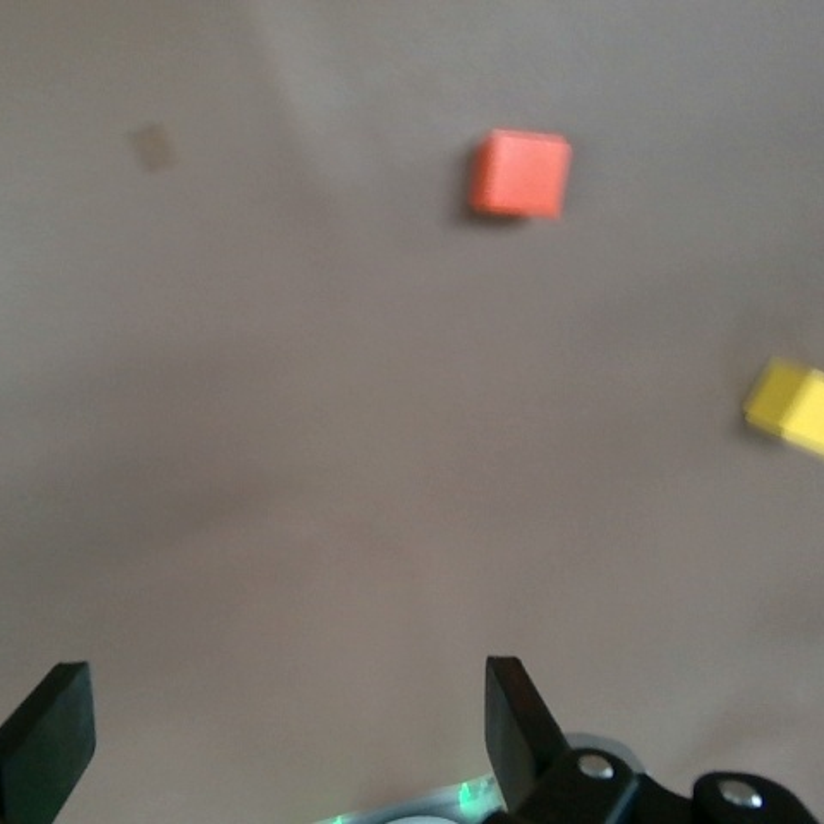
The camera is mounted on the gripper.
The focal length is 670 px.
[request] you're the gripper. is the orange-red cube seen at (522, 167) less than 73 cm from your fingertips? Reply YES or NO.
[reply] YES.
